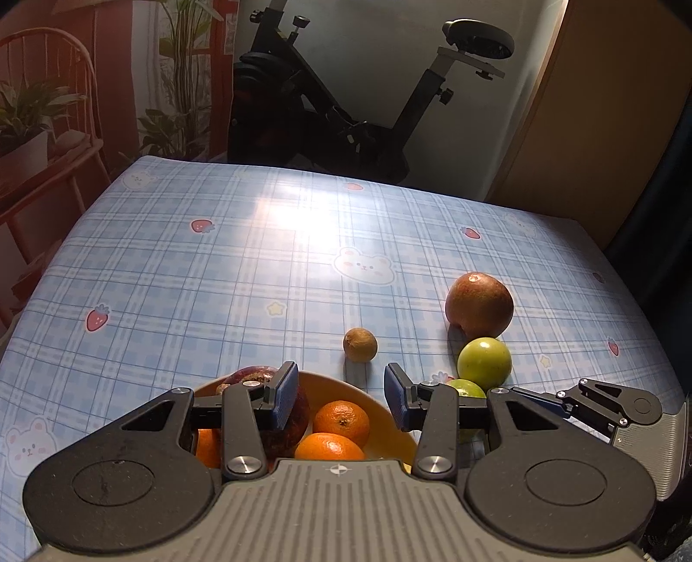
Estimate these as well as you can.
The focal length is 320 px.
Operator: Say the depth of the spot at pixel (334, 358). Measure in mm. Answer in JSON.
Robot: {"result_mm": 260}
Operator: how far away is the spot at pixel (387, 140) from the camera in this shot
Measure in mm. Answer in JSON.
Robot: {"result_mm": 915}
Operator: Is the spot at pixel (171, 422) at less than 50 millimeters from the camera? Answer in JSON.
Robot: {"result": false}
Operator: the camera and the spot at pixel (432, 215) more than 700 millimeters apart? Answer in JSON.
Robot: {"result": false}
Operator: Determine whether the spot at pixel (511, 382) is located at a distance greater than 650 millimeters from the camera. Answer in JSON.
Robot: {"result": false}
